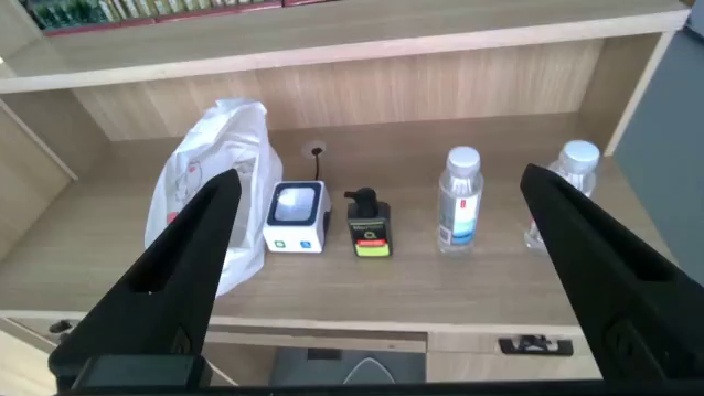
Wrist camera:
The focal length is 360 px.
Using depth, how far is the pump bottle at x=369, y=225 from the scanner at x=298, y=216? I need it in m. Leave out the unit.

0.130

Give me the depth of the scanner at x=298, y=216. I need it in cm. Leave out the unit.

58.7

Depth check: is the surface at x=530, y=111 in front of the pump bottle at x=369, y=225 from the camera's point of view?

No.

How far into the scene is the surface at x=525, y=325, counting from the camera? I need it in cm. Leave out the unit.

49.3

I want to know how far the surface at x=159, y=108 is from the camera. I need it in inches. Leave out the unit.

33.0

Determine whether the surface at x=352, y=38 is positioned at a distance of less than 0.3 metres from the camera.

No.

